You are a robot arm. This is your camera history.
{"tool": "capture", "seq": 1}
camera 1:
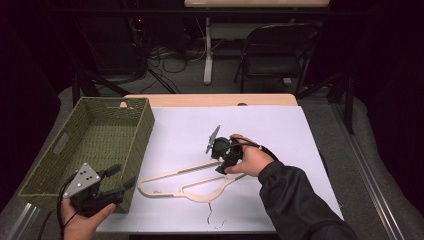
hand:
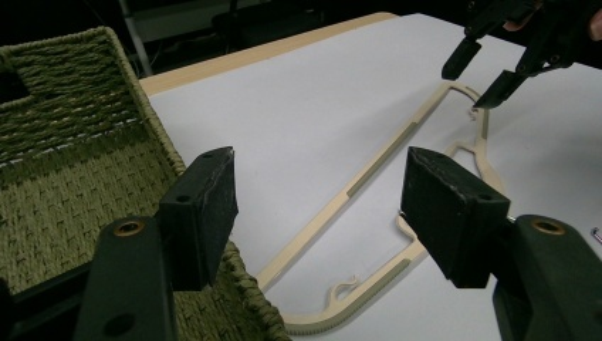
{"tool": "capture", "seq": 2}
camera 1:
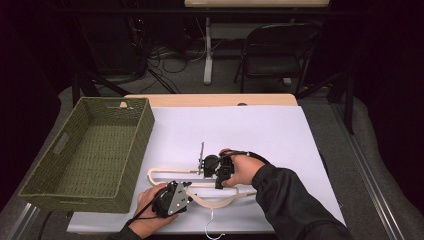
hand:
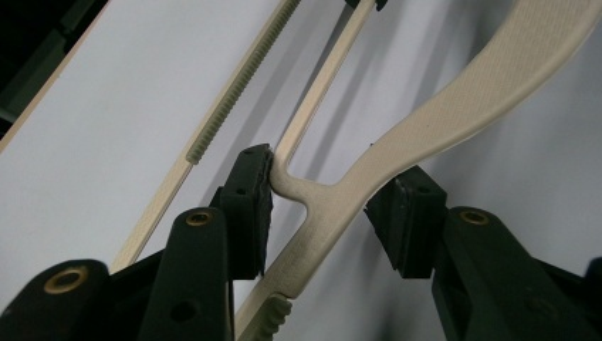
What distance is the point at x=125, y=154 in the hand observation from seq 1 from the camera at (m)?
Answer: 0.344 meters.
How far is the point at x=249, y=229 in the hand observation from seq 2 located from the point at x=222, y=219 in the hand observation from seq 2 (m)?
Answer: 0.009 meters.
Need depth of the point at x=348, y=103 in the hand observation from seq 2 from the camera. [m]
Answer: 0.157 meters.
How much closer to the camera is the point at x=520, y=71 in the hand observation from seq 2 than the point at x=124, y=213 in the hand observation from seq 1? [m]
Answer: 0.216 meters.
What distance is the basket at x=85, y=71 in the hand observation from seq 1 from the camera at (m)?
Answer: 0.320 meters.
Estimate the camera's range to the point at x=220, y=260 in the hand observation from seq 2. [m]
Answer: 0.060 meters.
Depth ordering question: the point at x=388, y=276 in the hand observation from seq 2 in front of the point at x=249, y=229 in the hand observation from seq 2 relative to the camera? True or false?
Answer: False.
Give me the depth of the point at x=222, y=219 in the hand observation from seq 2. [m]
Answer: 0.073 meters.
